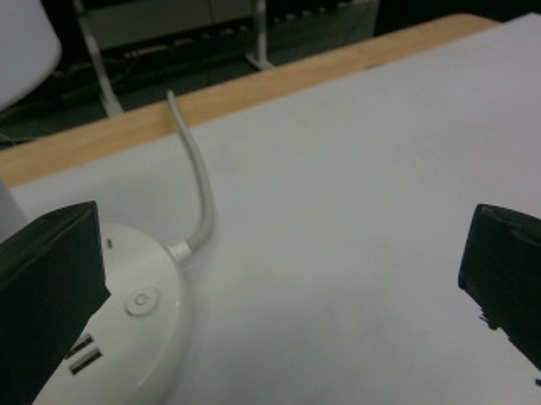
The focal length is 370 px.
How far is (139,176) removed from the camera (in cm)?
27.4

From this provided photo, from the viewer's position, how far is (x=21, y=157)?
12.80 inches

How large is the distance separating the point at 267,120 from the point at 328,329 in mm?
200

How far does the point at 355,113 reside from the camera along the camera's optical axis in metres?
0.338

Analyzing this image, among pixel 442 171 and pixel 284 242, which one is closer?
pixel 284 242

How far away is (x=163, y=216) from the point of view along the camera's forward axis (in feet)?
0.803

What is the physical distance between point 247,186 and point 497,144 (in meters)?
0.205

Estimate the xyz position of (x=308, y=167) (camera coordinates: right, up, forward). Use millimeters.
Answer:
(28, 27, 283)

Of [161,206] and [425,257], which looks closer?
[425,257]

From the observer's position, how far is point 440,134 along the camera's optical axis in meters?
0.314

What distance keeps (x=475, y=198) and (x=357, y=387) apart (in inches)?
6.33

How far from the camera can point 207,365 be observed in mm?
174

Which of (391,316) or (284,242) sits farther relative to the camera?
(284,242)

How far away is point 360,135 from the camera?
12.35 inches

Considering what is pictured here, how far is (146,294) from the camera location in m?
0.169

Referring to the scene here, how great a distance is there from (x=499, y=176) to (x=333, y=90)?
0.167m

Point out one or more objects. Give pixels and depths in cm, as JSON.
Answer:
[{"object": "power button", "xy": [141, 301], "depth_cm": 16.6}]

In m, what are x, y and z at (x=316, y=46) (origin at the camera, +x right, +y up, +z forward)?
(0.234, 0.802, 1.889)
